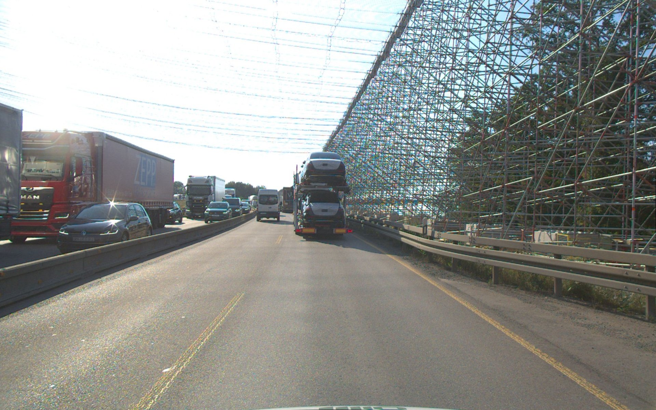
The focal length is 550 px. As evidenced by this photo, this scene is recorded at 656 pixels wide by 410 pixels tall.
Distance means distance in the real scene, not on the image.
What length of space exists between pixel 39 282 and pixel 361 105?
6078cm

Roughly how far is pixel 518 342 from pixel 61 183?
54.7 feet

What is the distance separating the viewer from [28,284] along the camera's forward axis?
8.70 m

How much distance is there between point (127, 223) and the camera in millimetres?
16259

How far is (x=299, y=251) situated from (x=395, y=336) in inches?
463

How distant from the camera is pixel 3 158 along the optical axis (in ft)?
49.3

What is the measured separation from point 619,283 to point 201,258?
10.6 m

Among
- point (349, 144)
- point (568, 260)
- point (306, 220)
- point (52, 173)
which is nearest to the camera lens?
point (568, 260)

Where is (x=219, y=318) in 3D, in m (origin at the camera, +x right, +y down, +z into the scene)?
(-1.51, 1.49, 7.36)

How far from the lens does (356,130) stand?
237ft

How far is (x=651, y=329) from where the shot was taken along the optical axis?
699 cm

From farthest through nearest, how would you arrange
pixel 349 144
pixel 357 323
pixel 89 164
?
pixel 349 144, pixel 89 164, pixel 357 323

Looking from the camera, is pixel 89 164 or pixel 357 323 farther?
pixel 89 164

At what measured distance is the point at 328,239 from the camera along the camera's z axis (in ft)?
79.4

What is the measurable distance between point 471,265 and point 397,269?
193 cm

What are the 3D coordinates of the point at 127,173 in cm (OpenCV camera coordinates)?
(-922, -120, 2467)

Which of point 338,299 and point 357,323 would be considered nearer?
point 357,323

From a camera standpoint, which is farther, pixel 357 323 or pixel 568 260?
pixel 568 260

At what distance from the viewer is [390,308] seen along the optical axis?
8.30 meters

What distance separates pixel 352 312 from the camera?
26.0 ft

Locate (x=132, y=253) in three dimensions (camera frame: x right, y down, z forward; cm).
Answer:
(-521, 128, 1428)

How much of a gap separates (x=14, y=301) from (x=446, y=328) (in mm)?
6171

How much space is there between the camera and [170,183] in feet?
111
